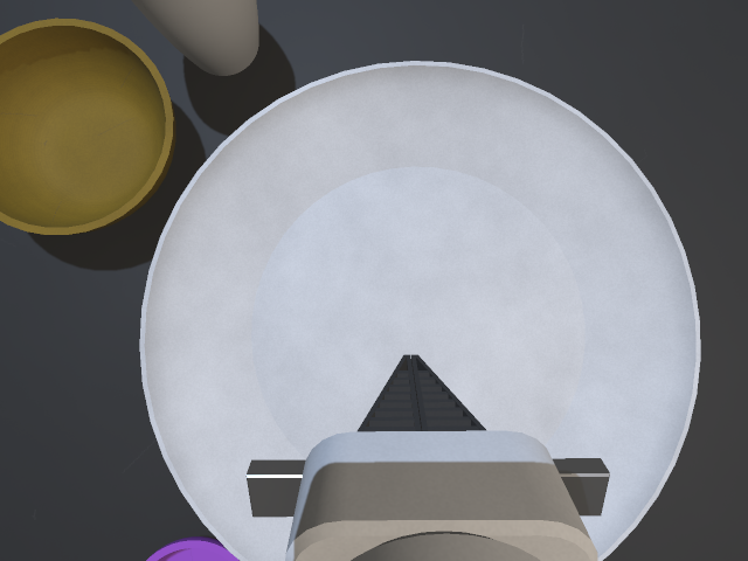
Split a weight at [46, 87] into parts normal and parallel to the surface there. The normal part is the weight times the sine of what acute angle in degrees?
Approximately 44°
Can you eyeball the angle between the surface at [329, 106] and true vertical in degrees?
Approximately 62°
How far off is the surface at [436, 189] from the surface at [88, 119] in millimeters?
Approximately 163 millimetres
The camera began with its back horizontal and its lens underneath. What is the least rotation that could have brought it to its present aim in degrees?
Approximately 4°
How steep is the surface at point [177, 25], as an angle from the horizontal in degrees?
Approximately 87°
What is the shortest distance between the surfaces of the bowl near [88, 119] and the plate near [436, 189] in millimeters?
Approximately 9 millimetres
